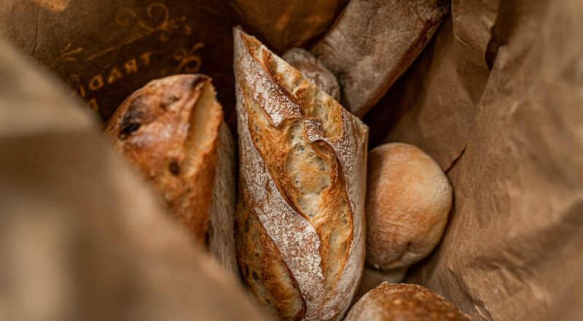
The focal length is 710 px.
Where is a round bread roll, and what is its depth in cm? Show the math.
Position in the image: (404, 206)
Edge pixels: (398, 267), (409, 144)
Size in the image = √((409 - 398)² + (267 - 144)²) = 123 px
Physical size ≈ 8.5 cm
Distance from the camera = focal length · physical size / size in the image = 710 · 8.5 / 123 = 49.1 cm
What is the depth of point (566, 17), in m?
0.361
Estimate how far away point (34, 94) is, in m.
0.290
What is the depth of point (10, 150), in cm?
27.9
